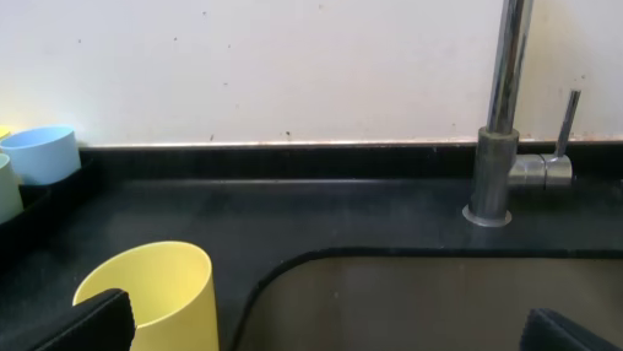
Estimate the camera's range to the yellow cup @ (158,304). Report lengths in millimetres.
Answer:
Roughly 278 mm.
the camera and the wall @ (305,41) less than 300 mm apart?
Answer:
No.
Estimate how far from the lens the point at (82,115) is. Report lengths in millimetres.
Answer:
Roughly 534 mm.
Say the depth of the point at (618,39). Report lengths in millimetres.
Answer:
Roughly 439 mm.
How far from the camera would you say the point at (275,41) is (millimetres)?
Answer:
Roughly 468 mm.
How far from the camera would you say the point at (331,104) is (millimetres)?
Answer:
Roughly 493 mm.
